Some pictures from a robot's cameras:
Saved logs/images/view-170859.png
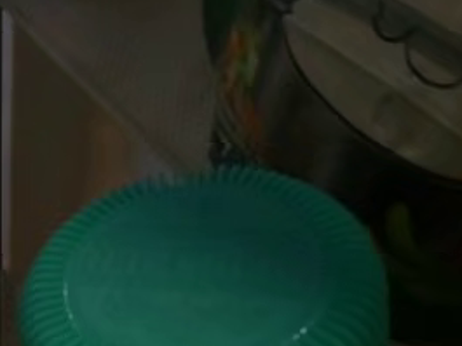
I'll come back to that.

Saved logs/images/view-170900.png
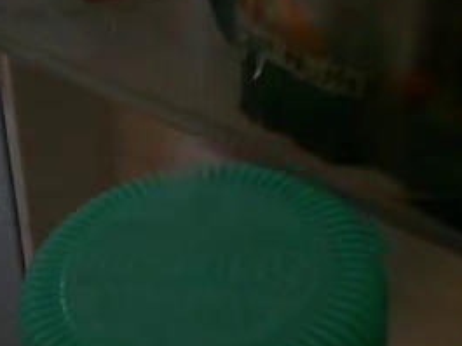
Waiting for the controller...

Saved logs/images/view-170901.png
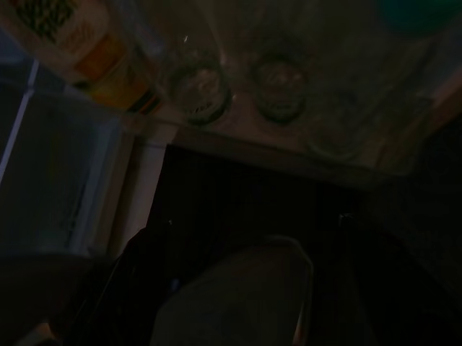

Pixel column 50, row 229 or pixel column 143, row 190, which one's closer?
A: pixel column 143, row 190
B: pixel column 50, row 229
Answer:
B
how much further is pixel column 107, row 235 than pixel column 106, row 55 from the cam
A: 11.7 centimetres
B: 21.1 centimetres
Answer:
B
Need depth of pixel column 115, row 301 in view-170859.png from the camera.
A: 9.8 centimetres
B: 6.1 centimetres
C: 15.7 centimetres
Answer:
B
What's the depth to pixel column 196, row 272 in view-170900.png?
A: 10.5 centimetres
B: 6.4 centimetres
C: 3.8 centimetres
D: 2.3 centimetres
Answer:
B
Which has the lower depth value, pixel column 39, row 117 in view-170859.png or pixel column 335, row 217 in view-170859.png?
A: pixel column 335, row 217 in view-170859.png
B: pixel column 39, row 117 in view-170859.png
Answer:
A
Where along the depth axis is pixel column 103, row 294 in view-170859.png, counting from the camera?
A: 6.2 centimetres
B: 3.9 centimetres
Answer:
A
